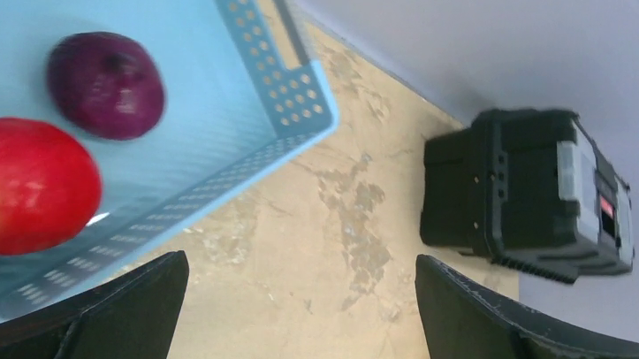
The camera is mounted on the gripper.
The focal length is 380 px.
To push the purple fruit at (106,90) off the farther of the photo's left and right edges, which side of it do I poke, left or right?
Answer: left
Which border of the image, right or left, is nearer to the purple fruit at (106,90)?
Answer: left
